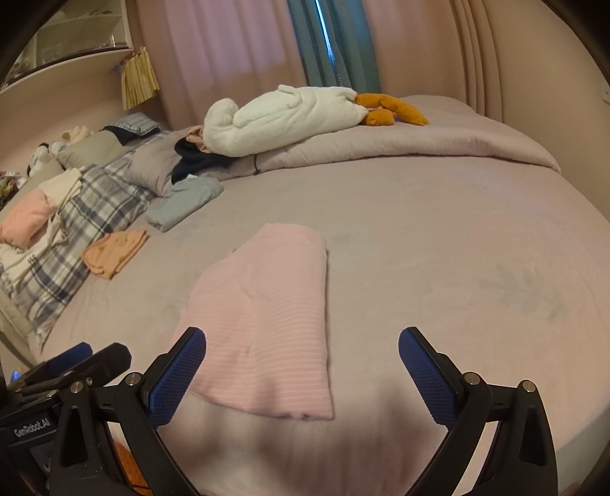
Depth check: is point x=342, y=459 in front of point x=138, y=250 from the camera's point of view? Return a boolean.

true

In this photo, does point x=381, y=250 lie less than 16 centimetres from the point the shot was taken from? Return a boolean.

false

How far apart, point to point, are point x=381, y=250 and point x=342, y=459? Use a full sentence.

Between point x=381, y=250 and point x=342, y=459, the distance is 27.3 centimetres.

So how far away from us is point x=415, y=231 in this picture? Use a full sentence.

From where the picture was taken, point x=415, y=231 is about 34.6 centimetres away.

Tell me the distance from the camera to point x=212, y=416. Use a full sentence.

Seen from the camera, point x=212, y=416 lies at a depth of 19.6 centimetres.

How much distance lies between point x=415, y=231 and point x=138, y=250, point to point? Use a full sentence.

The actual distance between point x=415, y=231 and point x=138, y=250 is close to 66.1 centimetres.

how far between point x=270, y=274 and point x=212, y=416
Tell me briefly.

Straight-line distance, point x=270, y=274 to point x=212, y=416: 17.5 centimetres.

